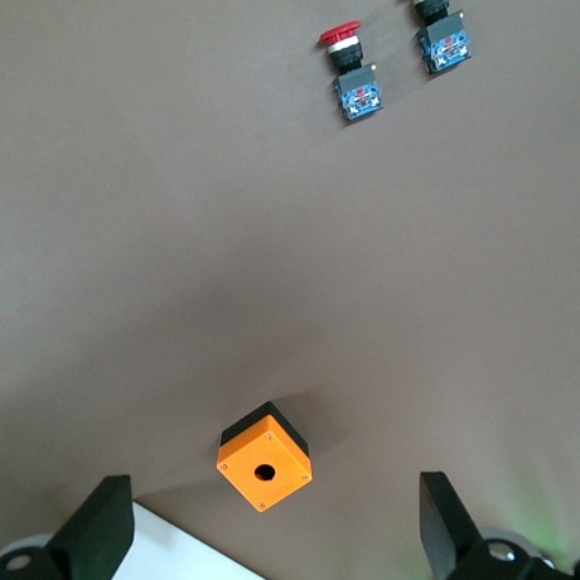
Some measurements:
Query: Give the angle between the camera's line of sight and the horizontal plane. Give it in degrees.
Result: roughly 73 degrees
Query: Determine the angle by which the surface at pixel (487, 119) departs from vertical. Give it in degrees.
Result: roughly 90 degrees
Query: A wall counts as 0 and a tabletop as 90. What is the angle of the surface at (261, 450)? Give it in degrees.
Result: roughly 87 degrees
